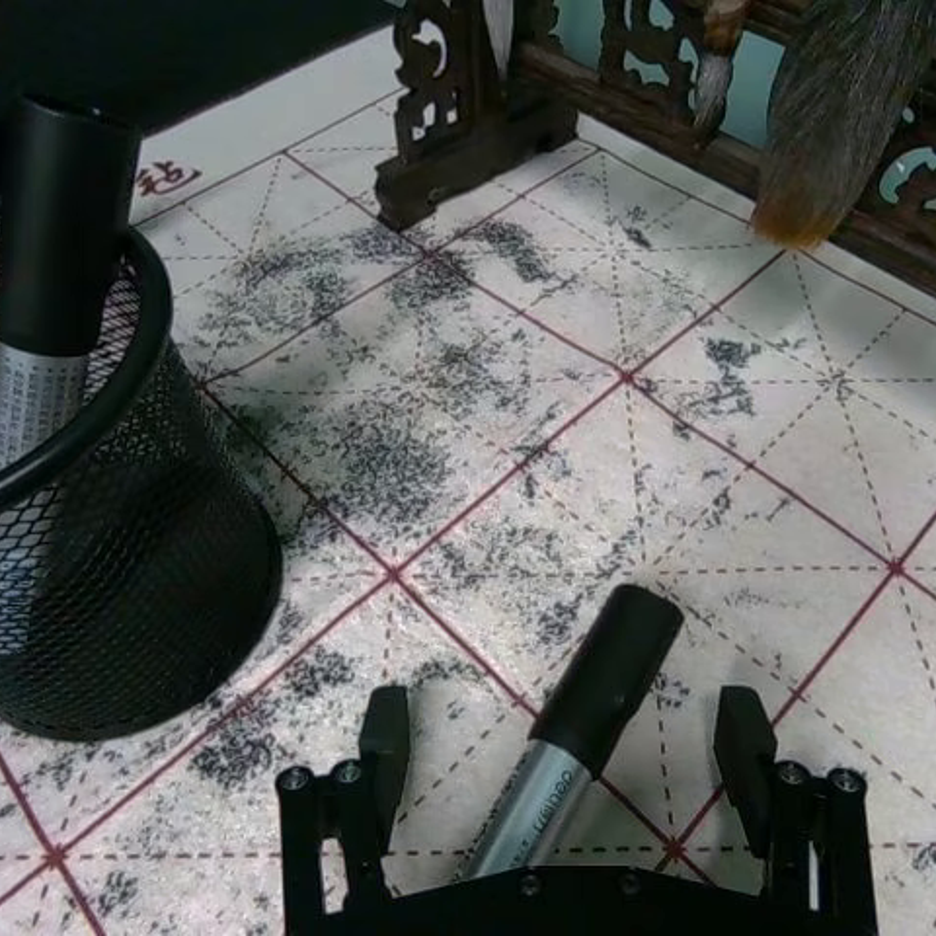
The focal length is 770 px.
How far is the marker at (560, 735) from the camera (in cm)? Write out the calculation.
Physical span ≈ 1.8 cm
Opposite edges: (535, 721), (606, 762)
Apparent span = sqrt((606 - 535)^2 + (762 - 721)^2) = 82 px
Depth = focal length * physical span / apparent span = 770 * 1.8 / 82 = 16.9 cm
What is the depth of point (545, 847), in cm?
16.4
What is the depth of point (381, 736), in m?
0.147
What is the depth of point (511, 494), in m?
0.229
